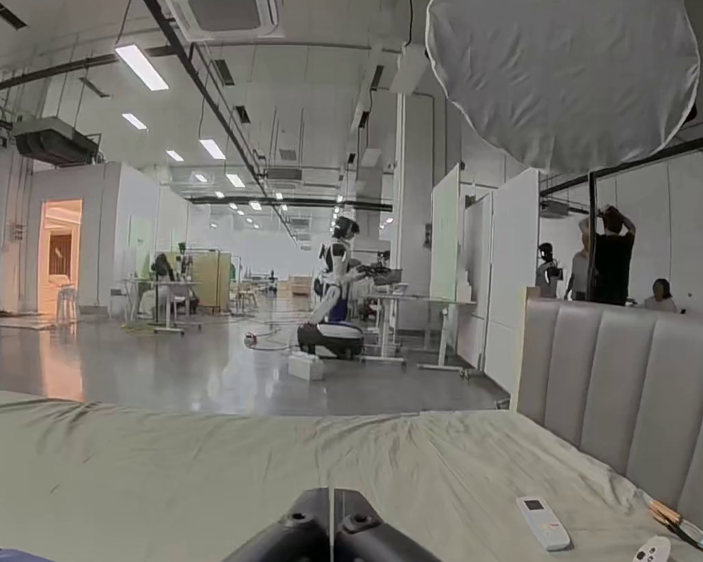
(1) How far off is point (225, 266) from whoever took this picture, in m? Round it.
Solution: Estimated at 6.81m.
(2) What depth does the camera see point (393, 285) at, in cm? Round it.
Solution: Maybe 434cm.
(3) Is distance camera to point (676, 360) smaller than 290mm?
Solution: No.
